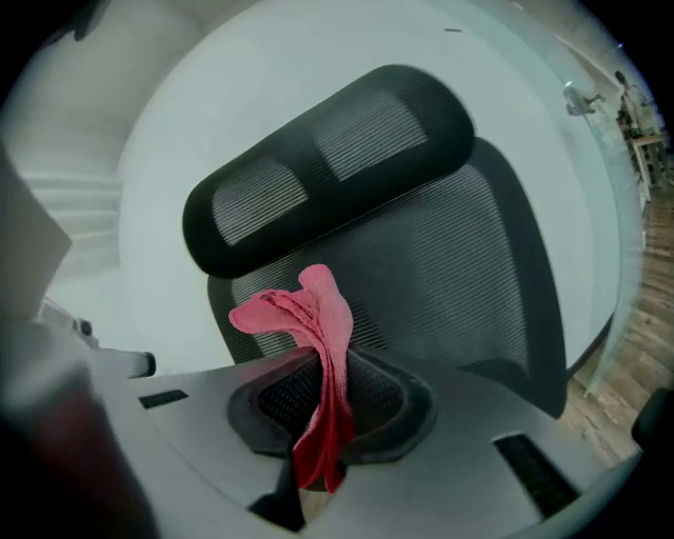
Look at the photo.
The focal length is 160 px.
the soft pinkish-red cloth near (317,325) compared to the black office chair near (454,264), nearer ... soft pinkish-red cloth
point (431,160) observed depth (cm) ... 12.9
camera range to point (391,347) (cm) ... 16.4
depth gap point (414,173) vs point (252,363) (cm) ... 7.0
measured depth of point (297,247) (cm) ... 20.3
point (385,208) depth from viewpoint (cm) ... 17.8
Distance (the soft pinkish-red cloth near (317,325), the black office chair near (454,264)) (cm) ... 15.9
